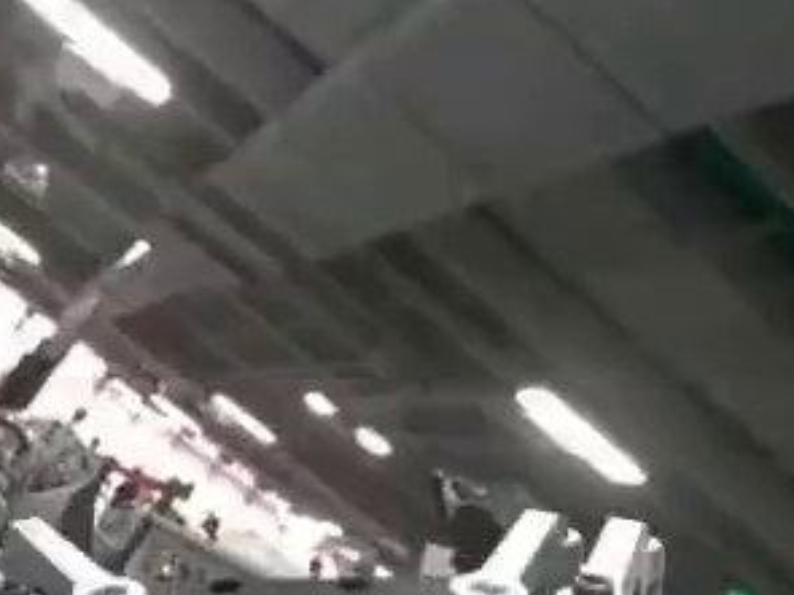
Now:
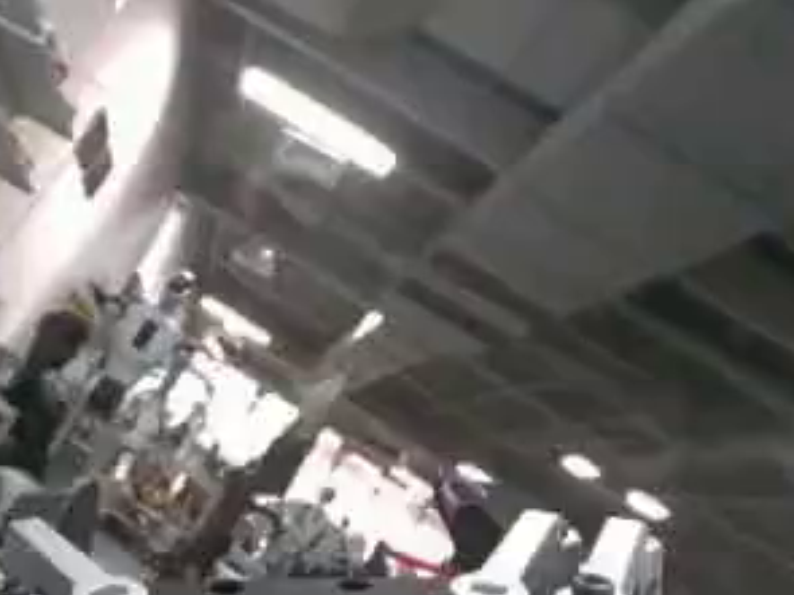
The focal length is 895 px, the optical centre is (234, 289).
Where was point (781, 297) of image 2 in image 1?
[495, 263]
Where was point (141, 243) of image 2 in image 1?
out of view
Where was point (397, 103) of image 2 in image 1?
[178, 35]
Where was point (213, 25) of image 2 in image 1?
out of view
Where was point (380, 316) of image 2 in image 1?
[148, 245]
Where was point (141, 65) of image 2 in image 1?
out of view
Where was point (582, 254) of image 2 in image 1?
[332, 204]
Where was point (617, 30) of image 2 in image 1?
out of view
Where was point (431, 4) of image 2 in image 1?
out of view
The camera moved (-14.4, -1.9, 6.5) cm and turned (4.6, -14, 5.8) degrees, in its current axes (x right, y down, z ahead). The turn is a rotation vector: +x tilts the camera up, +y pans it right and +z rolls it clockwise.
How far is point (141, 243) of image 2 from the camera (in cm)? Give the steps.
Match in image 1: out of view, so can't triangulate
Estimated depth ~ 851.4 cm
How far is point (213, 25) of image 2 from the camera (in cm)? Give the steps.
Match in image 1: out of view, so can't triangulate
Estimated depth ~ 680.5 cm
